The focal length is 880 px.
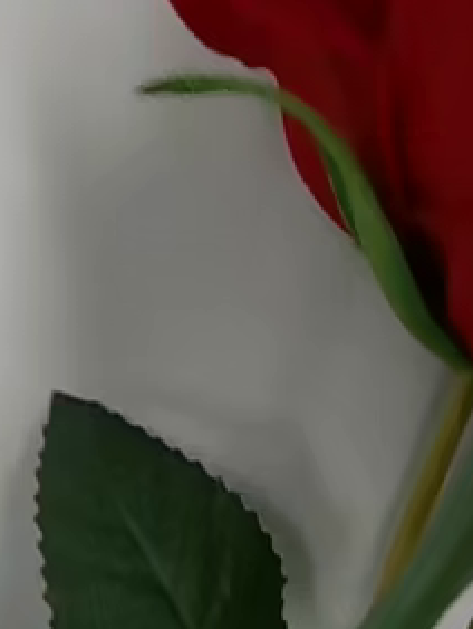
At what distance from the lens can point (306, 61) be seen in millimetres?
98

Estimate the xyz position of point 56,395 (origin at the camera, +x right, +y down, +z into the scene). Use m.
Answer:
(-0.024, 0.011, 0.115)

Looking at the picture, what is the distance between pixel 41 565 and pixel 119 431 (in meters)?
0.028

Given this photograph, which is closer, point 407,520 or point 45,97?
point 45,97

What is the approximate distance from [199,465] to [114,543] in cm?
1.5

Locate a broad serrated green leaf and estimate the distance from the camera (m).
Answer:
(161, 610), 0.116 m

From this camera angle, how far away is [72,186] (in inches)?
4.11

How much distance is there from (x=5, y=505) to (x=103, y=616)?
2.1cm

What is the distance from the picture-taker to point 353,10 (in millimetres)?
97

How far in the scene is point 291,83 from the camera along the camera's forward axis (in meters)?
0.099

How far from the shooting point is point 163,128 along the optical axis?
103 mm

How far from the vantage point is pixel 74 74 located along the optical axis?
0.099m

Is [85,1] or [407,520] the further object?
[407,520]

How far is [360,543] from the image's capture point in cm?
12.9

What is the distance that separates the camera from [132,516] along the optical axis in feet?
0.377

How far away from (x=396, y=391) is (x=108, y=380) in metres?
0.039

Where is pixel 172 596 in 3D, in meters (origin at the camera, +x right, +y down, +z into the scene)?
(-0.009, 0.038, 0.116)
